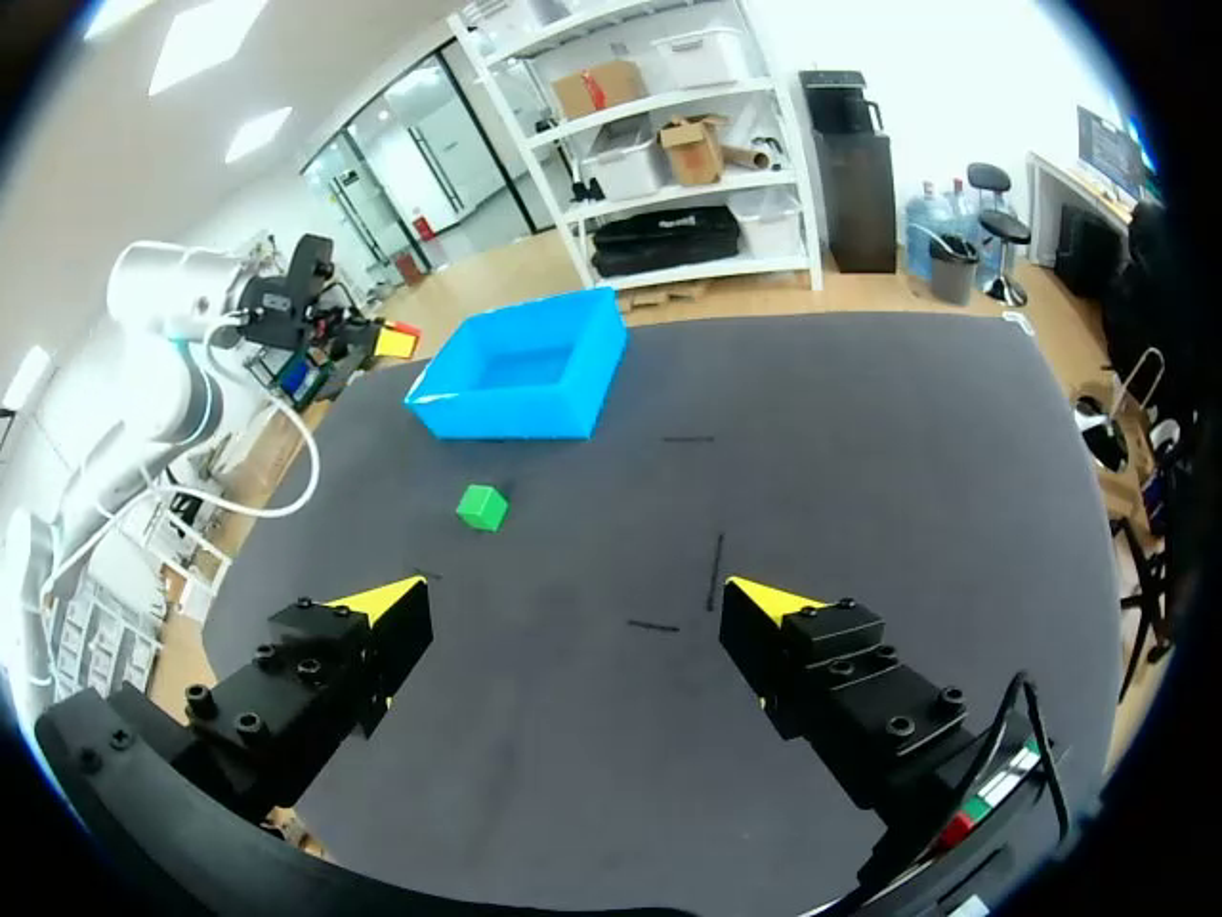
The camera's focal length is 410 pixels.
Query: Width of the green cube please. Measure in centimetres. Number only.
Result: 4
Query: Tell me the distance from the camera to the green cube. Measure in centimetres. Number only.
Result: 35
